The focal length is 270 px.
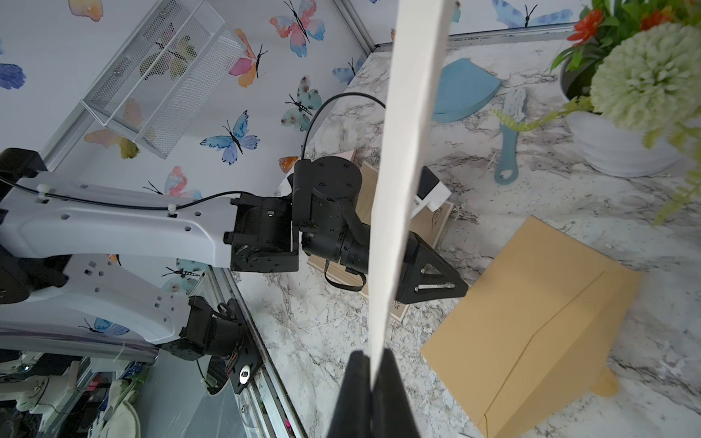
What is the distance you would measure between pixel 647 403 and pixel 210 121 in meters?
0.87

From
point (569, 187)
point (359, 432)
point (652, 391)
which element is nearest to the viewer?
point (359, 432)

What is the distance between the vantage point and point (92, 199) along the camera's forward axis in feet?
0.86

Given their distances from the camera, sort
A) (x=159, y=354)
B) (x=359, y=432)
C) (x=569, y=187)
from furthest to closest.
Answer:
(x=159, y=354), (x=569, y=187), (x=359, y=432)

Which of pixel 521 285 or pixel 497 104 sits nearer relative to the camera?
pixel 521 285

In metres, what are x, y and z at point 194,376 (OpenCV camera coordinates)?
(-0.340, 0.320, 0.618)

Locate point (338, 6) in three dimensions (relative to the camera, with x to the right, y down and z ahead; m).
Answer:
(-0.031, -0.557, 0.752)

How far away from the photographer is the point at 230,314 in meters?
0.61

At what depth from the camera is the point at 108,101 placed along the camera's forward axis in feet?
1.76

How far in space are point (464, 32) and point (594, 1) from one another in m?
0.42

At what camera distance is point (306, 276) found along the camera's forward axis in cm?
54.7

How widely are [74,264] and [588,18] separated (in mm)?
565

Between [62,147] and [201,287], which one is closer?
[62,147]

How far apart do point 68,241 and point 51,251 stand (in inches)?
0.68

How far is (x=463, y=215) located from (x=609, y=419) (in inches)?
9.66

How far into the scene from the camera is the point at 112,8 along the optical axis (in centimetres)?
53.8

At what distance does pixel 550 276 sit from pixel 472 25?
21.45 inches

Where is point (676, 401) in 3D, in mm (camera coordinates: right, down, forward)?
(273, 142, 215)

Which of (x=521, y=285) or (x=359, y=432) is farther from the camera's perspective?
(x=521, y=285)

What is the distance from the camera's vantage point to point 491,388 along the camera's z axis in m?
0.25

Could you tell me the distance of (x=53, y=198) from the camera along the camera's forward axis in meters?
0.25

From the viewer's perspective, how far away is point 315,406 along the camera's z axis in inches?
16.29

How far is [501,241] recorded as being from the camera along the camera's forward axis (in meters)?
0.35
